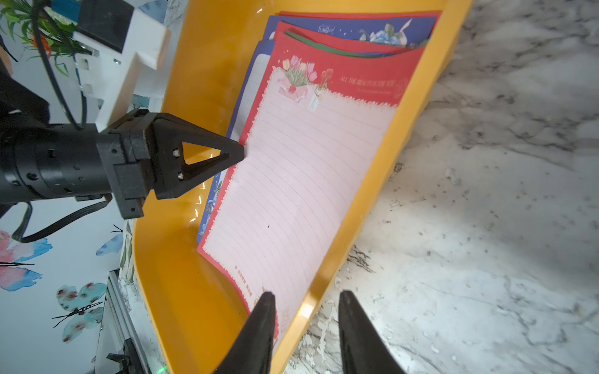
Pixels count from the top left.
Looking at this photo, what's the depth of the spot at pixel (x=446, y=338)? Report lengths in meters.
0.131 m
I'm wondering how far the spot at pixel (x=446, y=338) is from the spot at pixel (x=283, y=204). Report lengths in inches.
5.6 in
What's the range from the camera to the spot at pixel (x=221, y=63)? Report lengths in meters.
0.232 m
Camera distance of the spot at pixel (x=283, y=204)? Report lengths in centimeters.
18.7 cm
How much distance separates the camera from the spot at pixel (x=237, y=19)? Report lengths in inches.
8.5 in
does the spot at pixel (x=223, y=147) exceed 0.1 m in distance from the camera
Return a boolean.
true
